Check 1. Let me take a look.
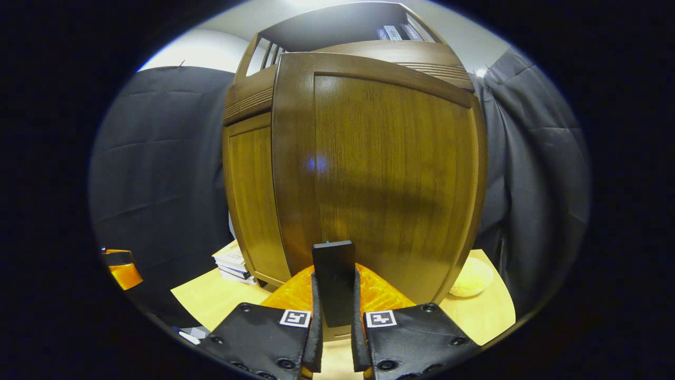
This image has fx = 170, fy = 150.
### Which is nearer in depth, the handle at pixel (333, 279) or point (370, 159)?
The handle at pixel (333, 279).

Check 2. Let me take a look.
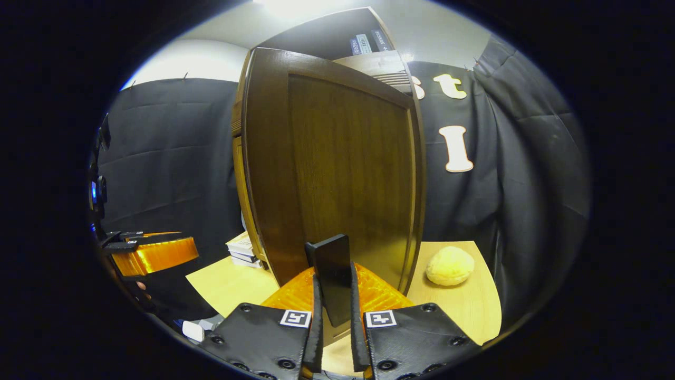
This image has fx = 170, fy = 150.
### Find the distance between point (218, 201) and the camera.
40.6 inches.

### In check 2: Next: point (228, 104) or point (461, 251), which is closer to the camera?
Point (461, 251).

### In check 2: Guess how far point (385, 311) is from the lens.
2.5 inches.

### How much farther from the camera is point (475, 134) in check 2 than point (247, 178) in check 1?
15.2 inches.

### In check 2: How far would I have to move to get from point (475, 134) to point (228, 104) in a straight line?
74.0 inches.

